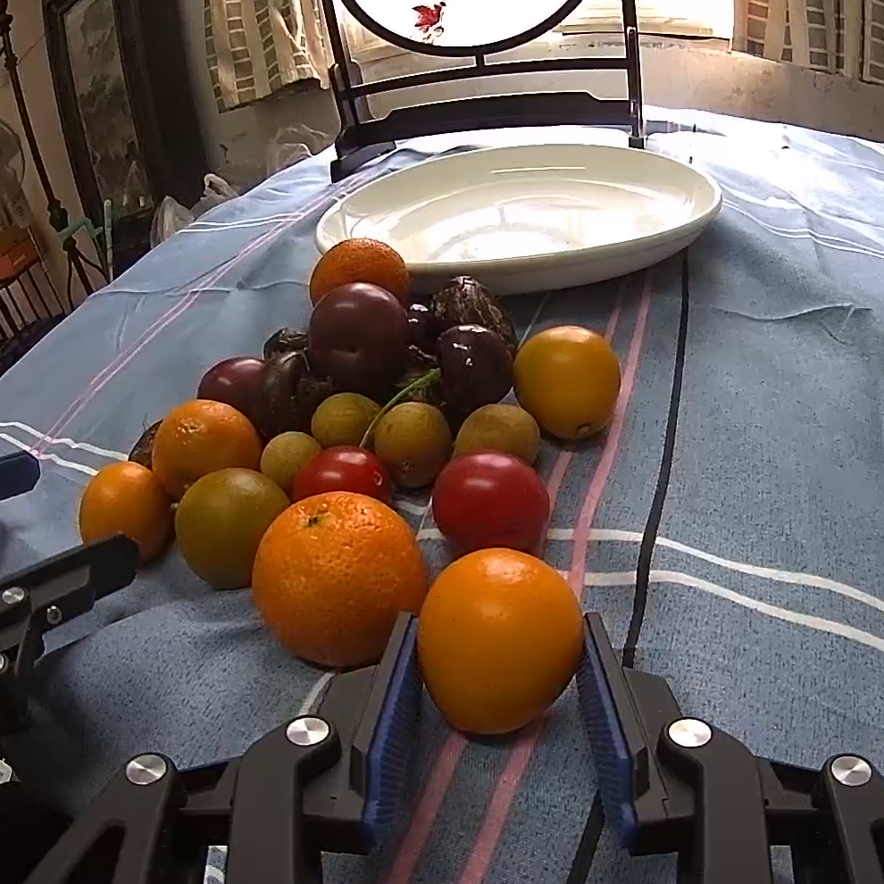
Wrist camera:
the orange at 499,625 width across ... 0.033 m
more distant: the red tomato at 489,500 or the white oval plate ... the white oval plate
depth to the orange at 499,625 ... 0.101 m
